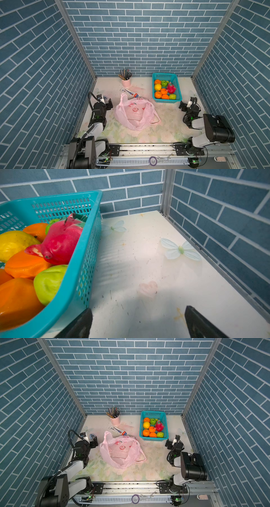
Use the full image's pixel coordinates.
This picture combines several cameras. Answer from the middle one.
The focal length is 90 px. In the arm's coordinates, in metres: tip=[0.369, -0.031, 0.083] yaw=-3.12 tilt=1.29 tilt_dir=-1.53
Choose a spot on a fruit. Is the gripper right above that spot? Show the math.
Fruit: at (58, 245)
Going straight down, the gripper lands at: (139, 330)
Gap right in the image ≈ -0.129 m
Gap up in the image ≈ 0.096 m
Image right, in the arm's axes = (cos(yaw), sin(yaw)) = (cos(-3.12), sin(-3.12)) = (-1.000, -0.022)
Image up, in the arm's axes = (-sin(yaw), cos(yaw)) = (0.022, -1.000)
Move = gap right × image right + gap up × image up = -0.129 × (-1.000, -0.022) + 0.096 × (0.022, -1.000) = (0.131, -0.093) m
Target = tip + move = (0.369, -0.031) + (0.131, -0.093) = (0.500, -0.124) m
Length of the move = √(0.131² + (-0.093)²) = 0.161 m
Lined up (within 0.02 m)? 0.161 ≥ 0.02, so no
